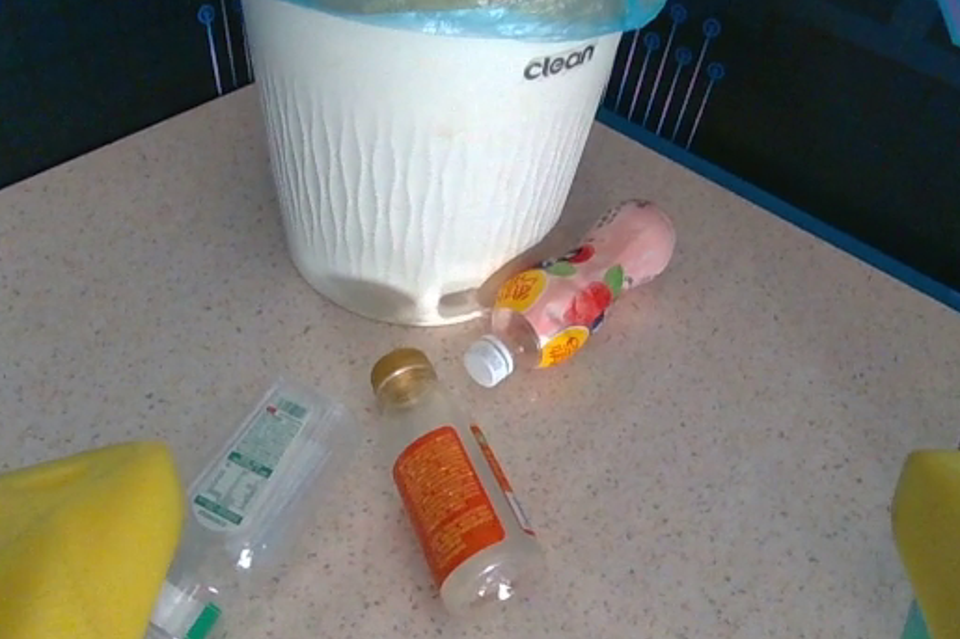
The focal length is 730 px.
With x increasing to the right across the image, is the x-coordinate of the pink bottle at (589, 287) less than that of the gold cap at (401, 375)?
No.
If a robot misplaced the gold cap at (401, 375) onto the pink bottle at (589, 287)'s location, which direction in the image fixes it, right or left?
Left.
